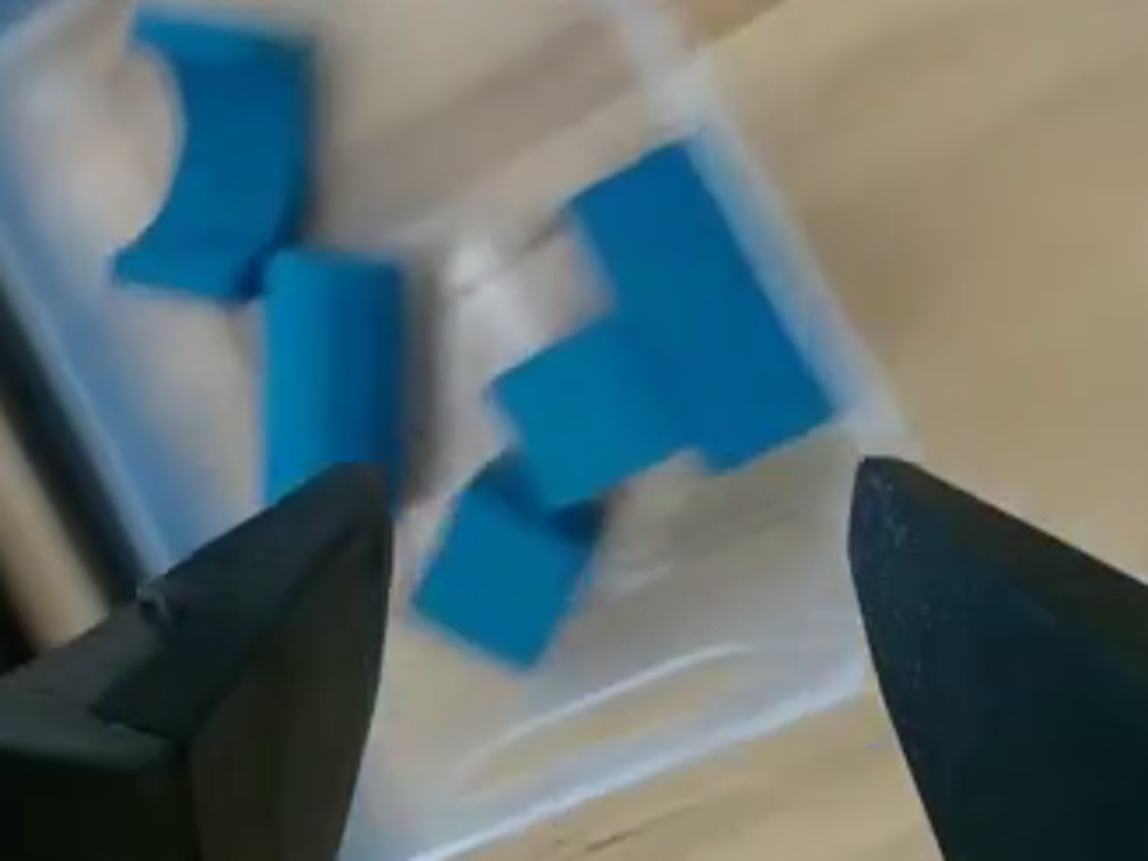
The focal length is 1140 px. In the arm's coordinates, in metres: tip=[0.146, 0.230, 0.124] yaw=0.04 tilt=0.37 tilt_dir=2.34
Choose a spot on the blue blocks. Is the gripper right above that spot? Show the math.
Blue blocks: at (652, 344)
Where the gripper would land: (739, 377)
Offset right in the picture ≈ -0.017 m
Offset up in the picture ≈ 0.006 m
Picture right, in the arm's axes = (cos(yaw), sin(yaw)) = (cos(0.04), sin(0.04)) = (0.999, 0.040)
Picture up, in the arm's axes = (-sin(yaw), cos(yaw)) = (-0.040, 0.999)
Move = offset right * picture right + offset up * picture up = -0.017 * (0.999, 0.040) + 0.006 * (-0.040, 0.999) = (-0.017, 0.005) m
Goal = tip + move = (0.146, 0.230) + (-0.017, 0.005) = (0.129, 0.235) m
Length of the move = sqrt((-0.017)^2 + 0.005^2) = 0.018 m
Lined up (within 0.02 m)? 0.018 < 0.02, so yes
